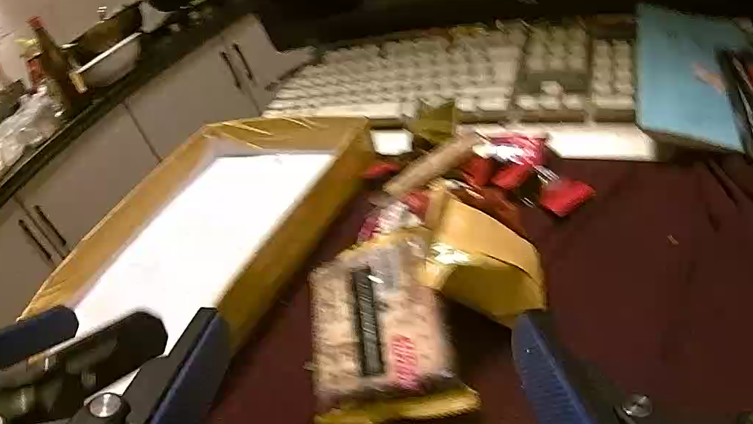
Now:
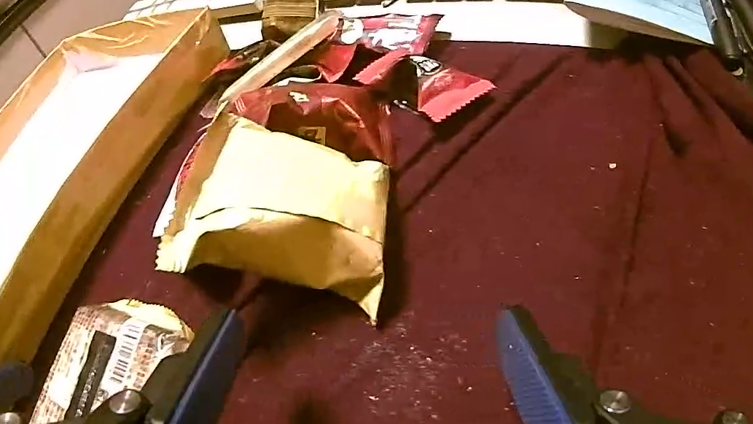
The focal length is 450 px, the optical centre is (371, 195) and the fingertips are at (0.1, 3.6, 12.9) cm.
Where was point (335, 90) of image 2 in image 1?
[487, 191]
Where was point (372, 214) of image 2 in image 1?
[538, 272]
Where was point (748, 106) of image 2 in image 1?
out of view
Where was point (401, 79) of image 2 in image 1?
[526, 183]
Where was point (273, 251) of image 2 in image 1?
[488, 288]
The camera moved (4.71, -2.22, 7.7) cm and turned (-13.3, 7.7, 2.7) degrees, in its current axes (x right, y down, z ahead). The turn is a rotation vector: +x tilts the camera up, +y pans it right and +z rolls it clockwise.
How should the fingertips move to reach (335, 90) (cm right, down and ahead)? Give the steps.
In image 1: (487, 191)
Lens distortion: small
Without the rotation = (487, 191) rotated by (13.3, -7.7, -2.7) degrees = (424, 82)
Disparity in x = 424 − 335 = 89 px
Pixels from centre = 424 − 371 = 53 px
Depth = (focal length × move right − pixels from centre × move ahead) ÷ disparity = (450 × 4.71 − 53 × 7.7) ÷ 89 = (2119.5 − 408.1) ÷ 89 = 1711.4 ÷ 89 = 19.2 cm
Right of the camera = (x − centre x) × depth ÷ focal length = (335 − 371) × 19.2 ÷ 450 = -1.5 cm
Down from the camera = (y − centre y) × depth ÷ focal length = (90 − 195) × 19.2 ÷ 450 = -4.5 cm
From the fingertips = (right, down, depth) − fingertips = (-1.5, -4.5, 19.2) − (0.1, 3.6, 12.9) = (-1.6, -8.1, 6.3) cm
Is that point where the fingertips would close? no
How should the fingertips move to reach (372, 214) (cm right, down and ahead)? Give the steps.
In image 1: (538, 272)
Lens distortion: too large to triangulate
Depth by eye ≈ 14.8 cm
Right of the camera = (x − centre x) × depth ÷ focal length = (372 − 371) × 14.8 ÷ 450 = 0.0 cm
Down from the camera = (y − centre y) × depth ÷ focal length = (214 − 195) × 14.8 ÷ 450 = 0.6 cm
From the fingertips = (right, down, depth) − fingertips = (0.0, 0.6, 14.8) − (0.1, 3.6, 12.9) = (-0.1, -3.0, 1.9) cm
Is that point where the fingertips would close? no
